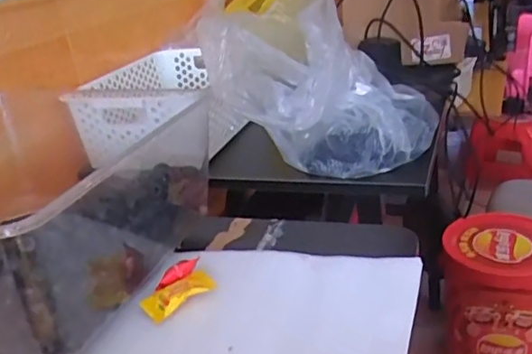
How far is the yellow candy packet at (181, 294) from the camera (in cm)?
48.8
